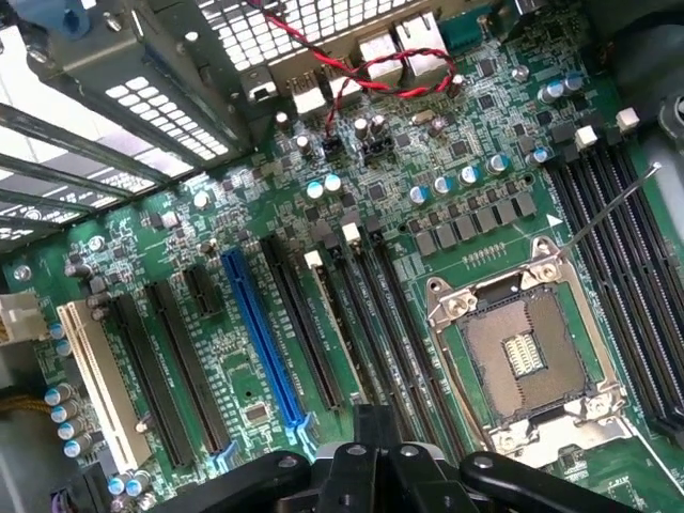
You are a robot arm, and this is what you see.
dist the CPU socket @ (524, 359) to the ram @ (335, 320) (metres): 0.096
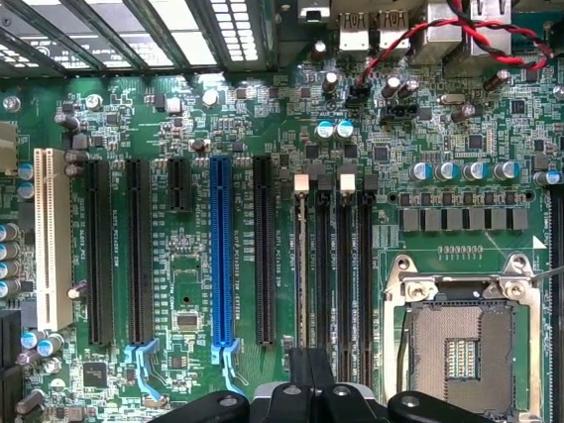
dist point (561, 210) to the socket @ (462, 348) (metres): 0.081
